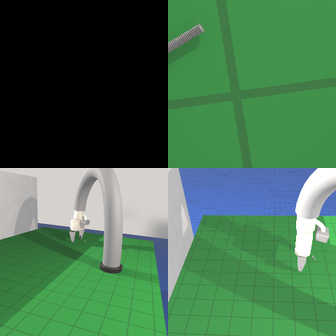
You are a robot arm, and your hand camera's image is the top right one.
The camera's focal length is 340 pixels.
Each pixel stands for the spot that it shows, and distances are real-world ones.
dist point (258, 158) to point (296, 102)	24 mm.
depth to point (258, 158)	119 mm.
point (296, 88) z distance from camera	114 mm.
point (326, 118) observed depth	116 mm.
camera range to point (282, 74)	113 mm.
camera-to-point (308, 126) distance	116 mm.
